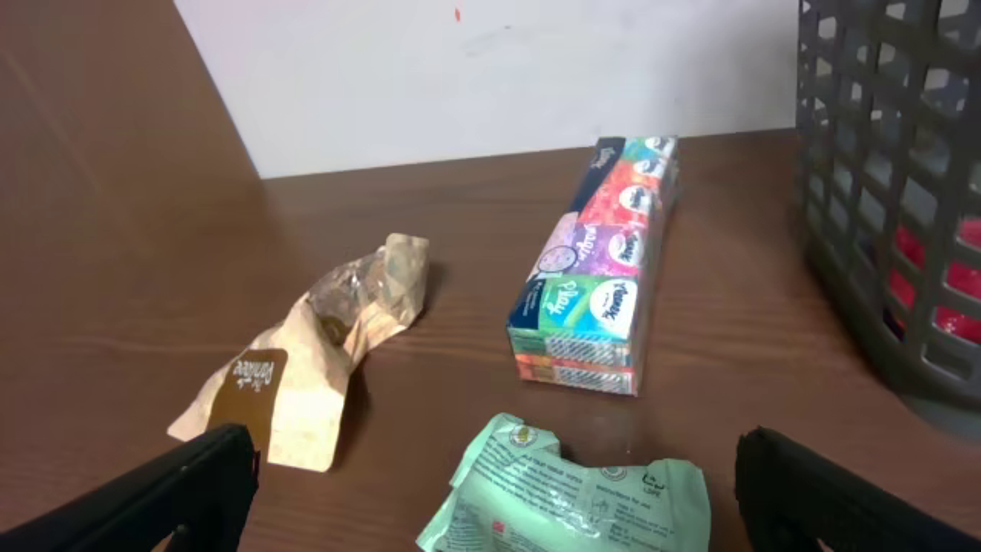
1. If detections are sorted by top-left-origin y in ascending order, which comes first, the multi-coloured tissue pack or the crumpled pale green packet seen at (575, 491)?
the multi-coloured tissue pack
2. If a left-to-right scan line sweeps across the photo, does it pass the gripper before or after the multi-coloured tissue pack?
before
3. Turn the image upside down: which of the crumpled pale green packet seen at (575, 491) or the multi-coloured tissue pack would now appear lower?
the multi-coloured tissue pack
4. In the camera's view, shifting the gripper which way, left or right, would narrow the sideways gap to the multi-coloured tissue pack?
right
